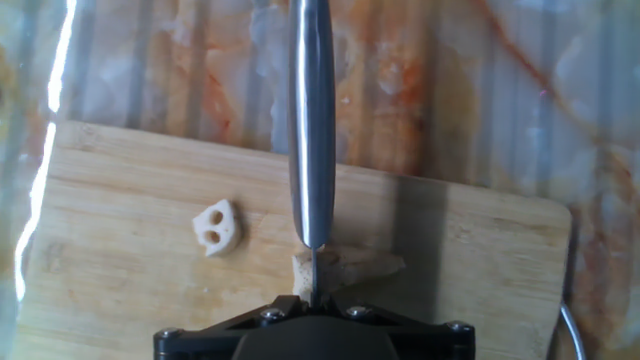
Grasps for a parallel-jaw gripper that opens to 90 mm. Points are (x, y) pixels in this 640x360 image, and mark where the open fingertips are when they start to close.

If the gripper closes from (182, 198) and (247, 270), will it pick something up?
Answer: Yes

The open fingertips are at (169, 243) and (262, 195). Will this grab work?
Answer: Yes

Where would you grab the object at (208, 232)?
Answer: [[212, 184], [230, 273]]

